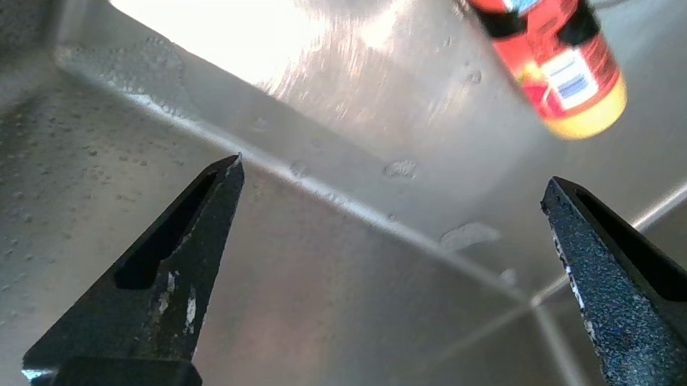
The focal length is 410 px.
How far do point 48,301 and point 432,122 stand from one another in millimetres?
258

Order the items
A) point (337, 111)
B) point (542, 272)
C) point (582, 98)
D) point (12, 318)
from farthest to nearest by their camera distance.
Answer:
point (542, 272) → point (337, 111) → point (582, 98) → point (12, 318)

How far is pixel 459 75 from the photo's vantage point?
29.7 cm

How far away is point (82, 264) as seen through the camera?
0.638 feet

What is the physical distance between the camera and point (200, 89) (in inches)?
10.98

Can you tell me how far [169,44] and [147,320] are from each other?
238 millimetres

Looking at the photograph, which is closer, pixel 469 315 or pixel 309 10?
pixel 309 10

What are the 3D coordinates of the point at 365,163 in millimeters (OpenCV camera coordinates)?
(18, -23, 322)

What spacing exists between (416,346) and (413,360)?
1.2 cm

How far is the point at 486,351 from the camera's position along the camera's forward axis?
1.062ft

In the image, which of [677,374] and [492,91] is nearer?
[677,374]

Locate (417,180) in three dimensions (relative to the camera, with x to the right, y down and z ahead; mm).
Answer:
(62, -10, 338)

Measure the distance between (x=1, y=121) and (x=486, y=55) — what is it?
0.964ft

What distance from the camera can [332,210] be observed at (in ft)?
1.065

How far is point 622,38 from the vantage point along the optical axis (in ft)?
0.953

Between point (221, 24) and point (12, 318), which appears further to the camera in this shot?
point (221, 24)

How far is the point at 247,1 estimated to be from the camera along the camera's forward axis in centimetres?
26.1

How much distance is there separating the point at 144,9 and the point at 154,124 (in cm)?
7.0

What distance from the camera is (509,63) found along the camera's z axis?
24.6 cm

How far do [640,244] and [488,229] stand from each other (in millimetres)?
286

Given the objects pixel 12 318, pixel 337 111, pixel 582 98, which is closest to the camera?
pixel 12 318

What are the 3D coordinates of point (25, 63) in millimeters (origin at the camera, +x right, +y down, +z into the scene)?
(-179, -73, 237)

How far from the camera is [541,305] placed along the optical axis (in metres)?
0.410
